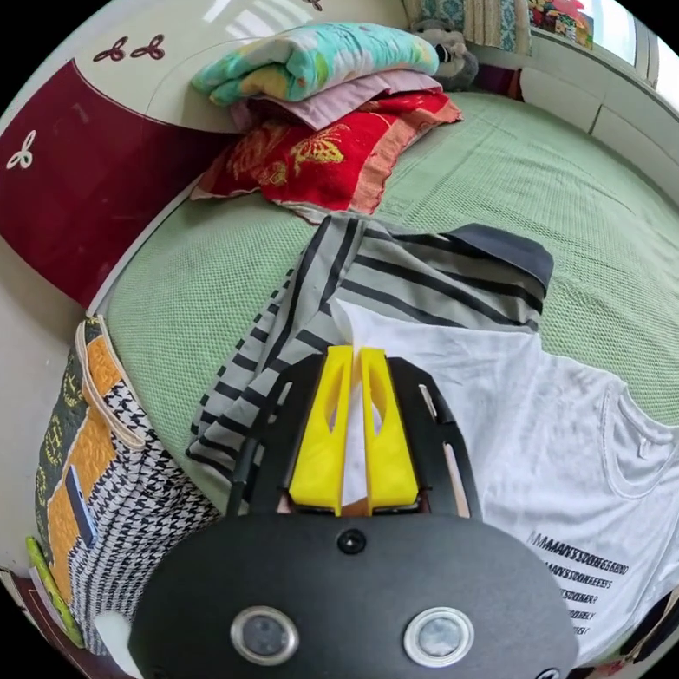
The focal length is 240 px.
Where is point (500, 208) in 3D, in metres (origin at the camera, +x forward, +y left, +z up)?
(0.326, -0.269, 0.231)

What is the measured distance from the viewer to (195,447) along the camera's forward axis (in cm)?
22.6

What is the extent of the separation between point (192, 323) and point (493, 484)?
44.1 cm

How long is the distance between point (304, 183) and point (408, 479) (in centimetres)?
45.7

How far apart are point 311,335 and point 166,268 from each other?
0.40m

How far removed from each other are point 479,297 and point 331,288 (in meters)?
0.15

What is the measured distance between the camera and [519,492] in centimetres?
16.7

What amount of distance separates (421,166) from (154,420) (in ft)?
2.17

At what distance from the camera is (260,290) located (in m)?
0.34

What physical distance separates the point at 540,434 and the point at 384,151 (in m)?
0.51

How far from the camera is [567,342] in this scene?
0.22m

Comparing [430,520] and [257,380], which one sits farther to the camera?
[257,380]

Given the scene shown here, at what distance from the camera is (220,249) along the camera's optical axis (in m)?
0.40

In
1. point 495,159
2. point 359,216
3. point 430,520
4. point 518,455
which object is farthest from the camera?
point 495,159

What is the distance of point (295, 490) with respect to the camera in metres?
0.06

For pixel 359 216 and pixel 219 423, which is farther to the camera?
pixel 359 216

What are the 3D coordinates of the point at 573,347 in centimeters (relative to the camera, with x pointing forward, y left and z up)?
(21.1, -28.7, -0.3)

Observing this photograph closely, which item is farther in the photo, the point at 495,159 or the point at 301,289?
the point at 495,159

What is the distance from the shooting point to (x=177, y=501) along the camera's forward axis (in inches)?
15.09

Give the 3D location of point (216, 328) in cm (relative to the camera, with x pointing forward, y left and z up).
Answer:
(33.1, 17.9, 1.9)

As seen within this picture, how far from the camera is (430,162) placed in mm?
414

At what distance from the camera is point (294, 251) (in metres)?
0.36

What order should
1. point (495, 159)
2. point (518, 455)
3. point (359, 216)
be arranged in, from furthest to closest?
point (495, 159) → point (359, 216) → point (518, 455)
